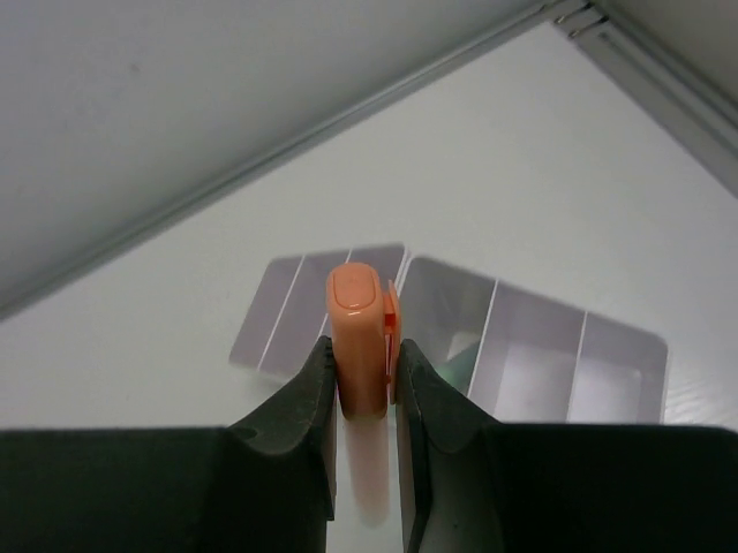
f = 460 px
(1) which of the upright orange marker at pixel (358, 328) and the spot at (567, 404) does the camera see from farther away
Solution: The spot at (567, 404).
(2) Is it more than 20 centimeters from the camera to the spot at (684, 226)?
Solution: Yes.
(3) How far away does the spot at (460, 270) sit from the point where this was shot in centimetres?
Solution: 26.0 centimeters.
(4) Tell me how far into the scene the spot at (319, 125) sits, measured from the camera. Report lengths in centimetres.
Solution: 54.6 centimeters.
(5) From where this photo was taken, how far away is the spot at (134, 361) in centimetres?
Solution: 46.9 centimeters.
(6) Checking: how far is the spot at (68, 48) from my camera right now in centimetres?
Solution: 42.0 centimeters.
